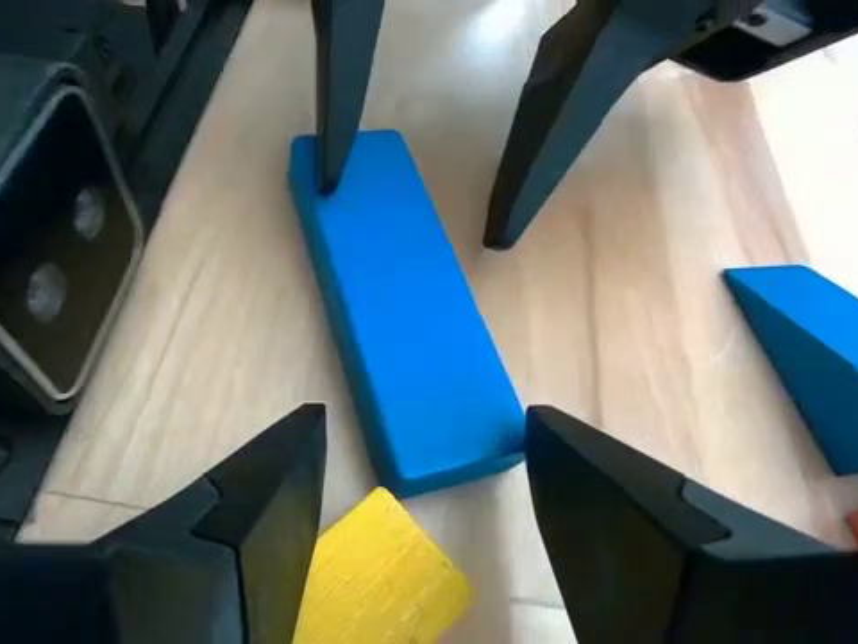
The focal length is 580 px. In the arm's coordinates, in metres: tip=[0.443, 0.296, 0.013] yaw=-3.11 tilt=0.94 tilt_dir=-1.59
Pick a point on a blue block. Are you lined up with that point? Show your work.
Blue block: at (431, 387)
Going straight down, the gripper lands at: (425, 430)
Gap right in the picture ≈ 0.001 m
Gap up in the picture ≈ 0.010 m
Picture right, in the arm's axes = (cos(yaw), sin(yaw)) = (cos(-3.11), sin(-3.11)) = (-1.000, -0.032)
Picture up, in the arm's axes = (-sin(yaw), cos(yaw)) = (0.032, -1.000)
Move = gap right × picture right + gap up × picture up = 0.001 × (-1.000, -0.032) + 0.010 × (0.032, -1.000) = (-0.001, -0.010) m
Target = tip + move = (0.443, 0.296) + (-0.001, -0.010) = (0.442, 0.286) m
Distance to move = √((-0.001)² + (-0.010)²) = 0.010 m
Lined up (within 0.02 m)? 0.010 < 0.02, so yes
